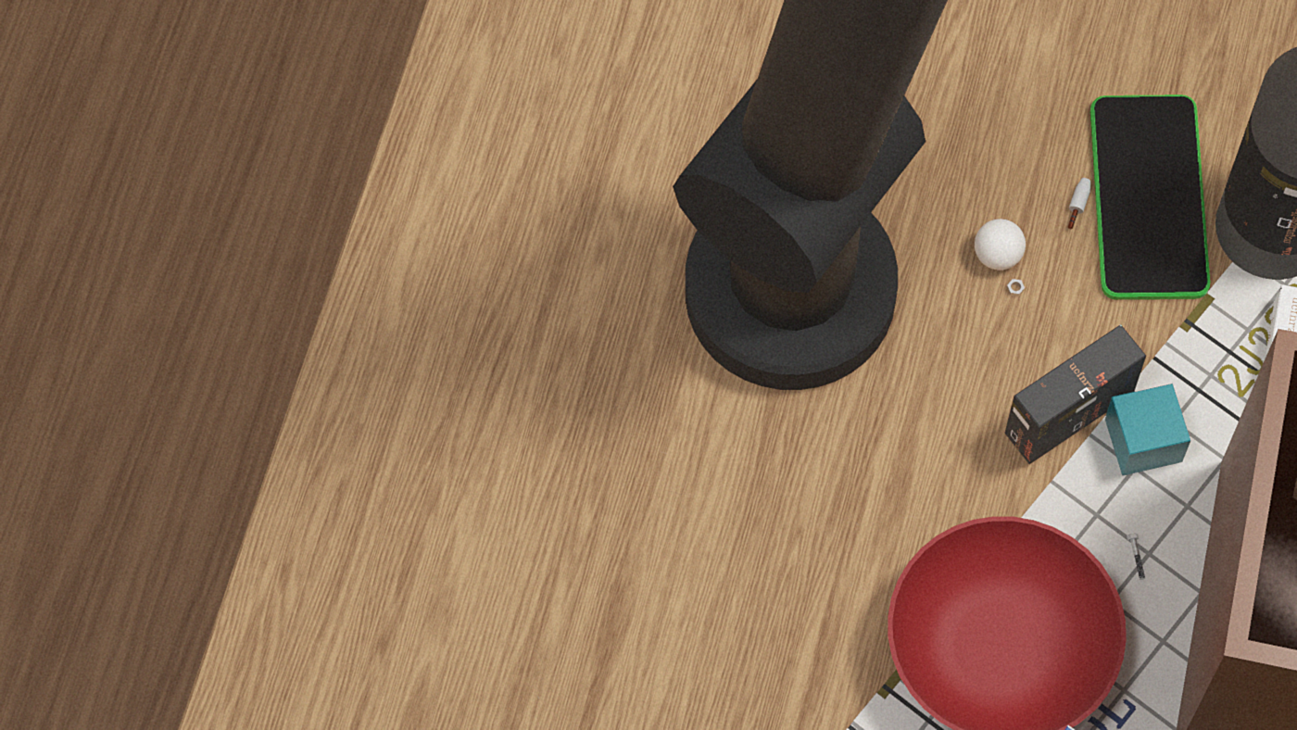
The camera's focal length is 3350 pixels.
1. Could you estimate how far the bolt at (1137, 554) is from the camera? Tell me briefly.
210 cm.
2. Looking at this photo, what's the depth of the plug at (1079, 200)? Tell me briefly.
Maybe 219 cm.
3. Looking at this photo, what's the depth of the phone at (1149, 197)? Answer in a sentence.
It's roughly 219 cm from the lens.
4. What's the range from the camera to pixel (1184, 484)? Tell me briefly.
212 cm or so.
5. distance camera pixel (1277, 483)
Tell me briefly.
211 cm.
6. How far away from the viewer does the bowl at (1006, 627) sit? Answer in a sentence.
It's roughly 208 cm from the lens.
7. Find the distance between pixel (862, 537) and the camera. Tell me briefly.
211 cm.
